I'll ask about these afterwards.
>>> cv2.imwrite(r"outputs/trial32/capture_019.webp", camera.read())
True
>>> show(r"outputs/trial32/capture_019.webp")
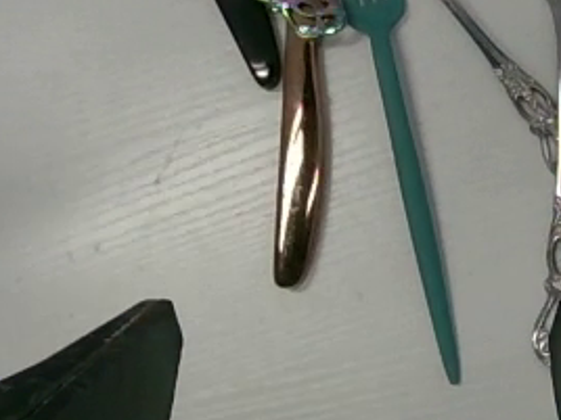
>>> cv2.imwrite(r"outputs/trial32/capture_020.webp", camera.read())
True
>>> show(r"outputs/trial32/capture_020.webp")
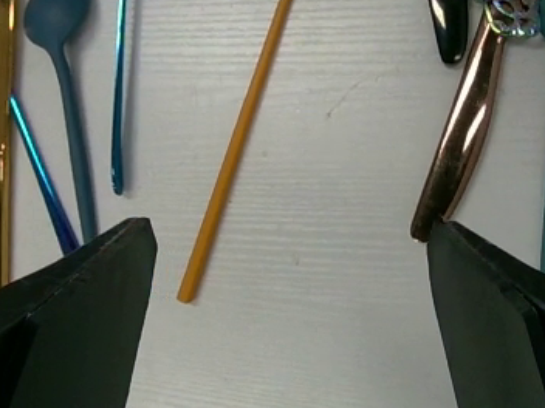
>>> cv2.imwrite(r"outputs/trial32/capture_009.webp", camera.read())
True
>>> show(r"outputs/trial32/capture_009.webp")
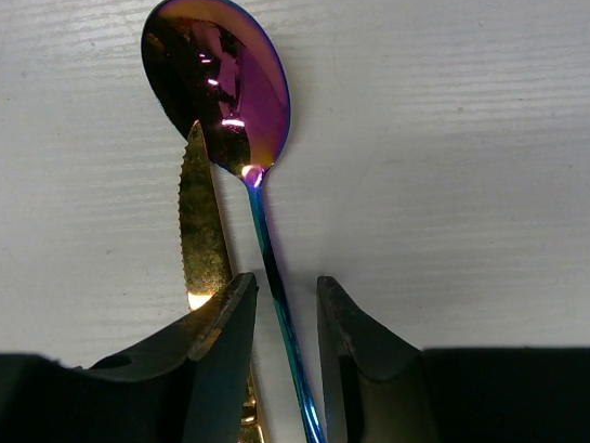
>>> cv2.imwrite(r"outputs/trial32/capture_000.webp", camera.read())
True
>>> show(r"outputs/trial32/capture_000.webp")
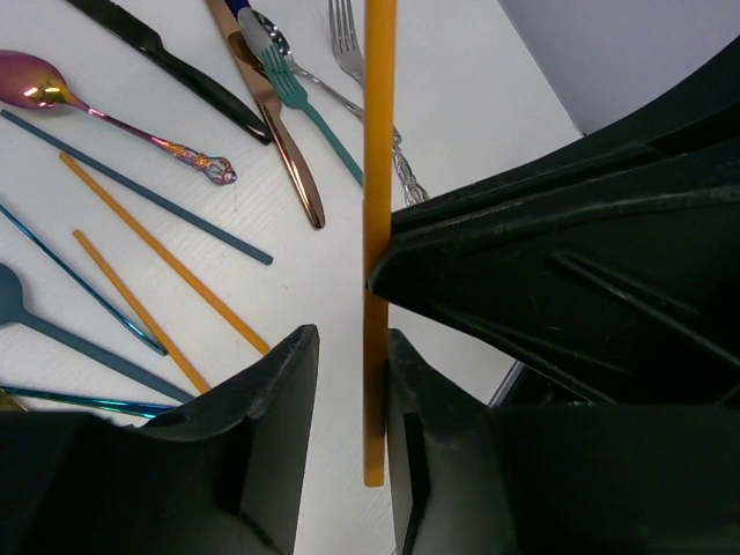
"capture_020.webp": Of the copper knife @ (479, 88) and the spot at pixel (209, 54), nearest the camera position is the copper knife @ (479, 88).
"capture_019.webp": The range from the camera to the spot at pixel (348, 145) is 30.2 centimetres.
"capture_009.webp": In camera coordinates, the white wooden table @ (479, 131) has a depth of 13.2 centimetres.
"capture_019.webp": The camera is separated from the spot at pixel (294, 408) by 29.7 centimetres.
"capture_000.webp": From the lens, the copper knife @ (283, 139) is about 35.0 centimetres away.
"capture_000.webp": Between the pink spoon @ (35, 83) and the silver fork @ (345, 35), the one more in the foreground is the pink spoon.
